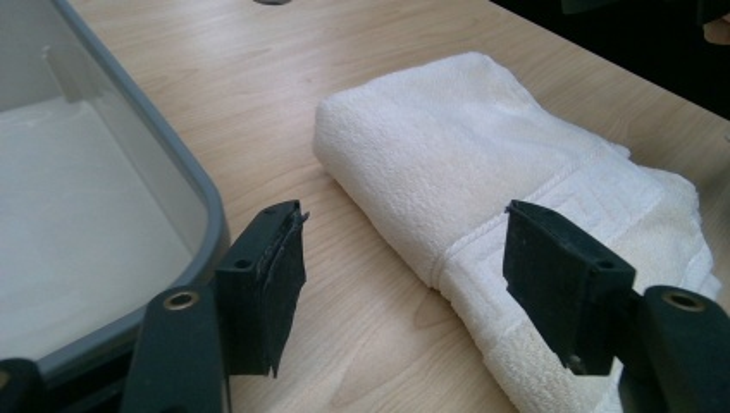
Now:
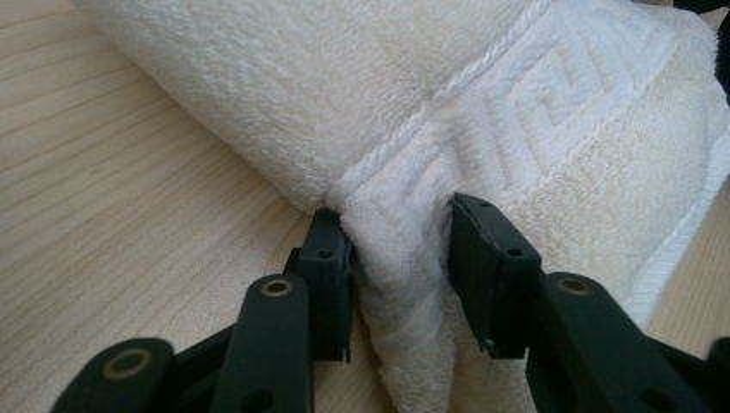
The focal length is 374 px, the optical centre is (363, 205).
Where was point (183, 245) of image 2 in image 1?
[364, 307]
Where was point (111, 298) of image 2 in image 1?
[333, 331]
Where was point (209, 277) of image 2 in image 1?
[378, 325]
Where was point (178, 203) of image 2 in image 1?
[360, 286]
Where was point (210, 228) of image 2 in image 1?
[377, 299]
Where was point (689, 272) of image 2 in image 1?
hidden
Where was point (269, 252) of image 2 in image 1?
[407, 314]
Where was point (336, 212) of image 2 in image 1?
[444, 294]
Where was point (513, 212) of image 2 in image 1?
hidden
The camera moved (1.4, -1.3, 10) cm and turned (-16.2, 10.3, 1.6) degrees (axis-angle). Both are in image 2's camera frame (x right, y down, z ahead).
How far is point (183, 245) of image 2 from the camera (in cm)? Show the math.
Match in image 1: (364, 307)
Lens distortion: small
Without the rotation = (364, 307) rotated by (16.2, -10.3, -1.6) degrees = (298, 200)
Shift in x = 298 − 183 = 115 px
Pixels from centre = 298 − 363 = -65 px
Depth = (focal length × move right − pixels from centre × move ahead) ÷ shift = (374 × 1.4 − (-65) × 10) ÷ 115 = (523.6 − (-650)) ÷ 115 = 1173.6 ÷ 115 = 10.2 cm
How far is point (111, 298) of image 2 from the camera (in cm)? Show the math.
Match in image 1: (333, 331)
Lens distortion: small
Without the rotation = (333, 331) rotated by (16.2, -10.3, -1.6) degrees = (269, 224)
Shift in x = 269 − 111 = 158 px
Pixels from centre = 269 − 363 = -94 px
Depth = (focal length × move right − pixels from centre × move ahead) ÷ shift = (374 × 1.4 − (-94) × 10) ÷ 158 = (523.6 − (-940)) ÷ 158 = 1463.6 ÷ 158 = 9.3 cm
